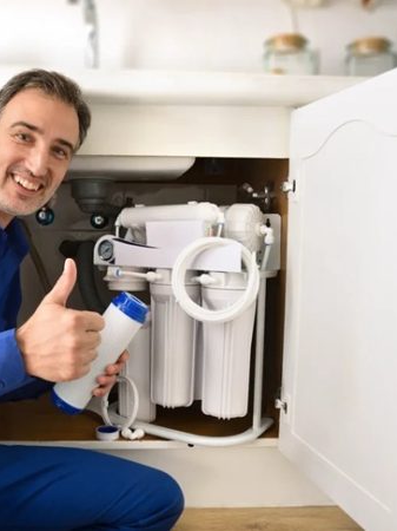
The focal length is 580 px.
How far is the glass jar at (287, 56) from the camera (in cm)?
138.3
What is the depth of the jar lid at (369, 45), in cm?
138.9
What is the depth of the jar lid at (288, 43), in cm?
137.6
